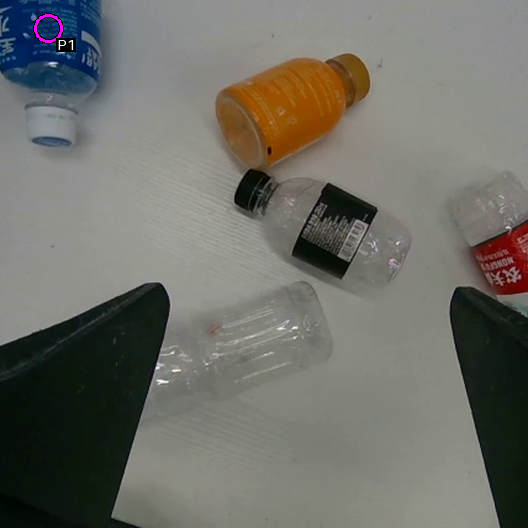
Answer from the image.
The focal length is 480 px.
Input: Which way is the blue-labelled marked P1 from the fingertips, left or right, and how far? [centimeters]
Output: left by 17.7 cm
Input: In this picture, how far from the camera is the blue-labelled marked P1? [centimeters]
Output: 31.1 cm
